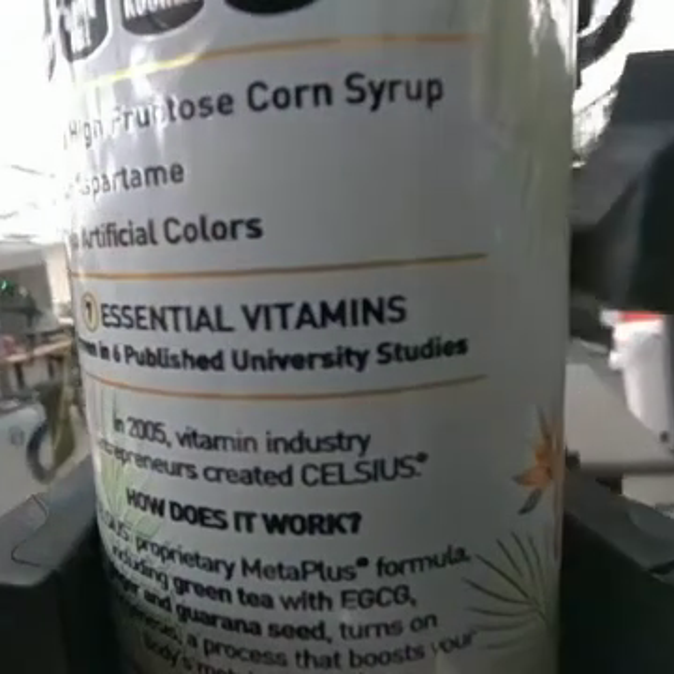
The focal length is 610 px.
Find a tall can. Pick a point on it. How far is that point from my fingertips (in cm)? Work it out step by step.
Where the fingertips would meet: at (312, 448), depth ~ 11.0 cm
Tall can: at (315, 169), depth ~ 5.2 cm
Forward = object depth - fingertip depth = 5.2 - 11.0 = -5.8 cm
Right of the fingertips ~ -0.5 cm
Down from the fingertips ~ -3.4 cm
Total distance = sqrt(forward**2 + right**2 + down**2) = sqrt((-5.8)**2 + (-0.5)**2 + (-3.4)**2) = 6.7 cm
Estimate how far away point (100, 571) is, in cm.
6.6
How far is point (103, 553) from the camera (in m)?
0.066
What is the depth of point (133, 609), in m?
0.067
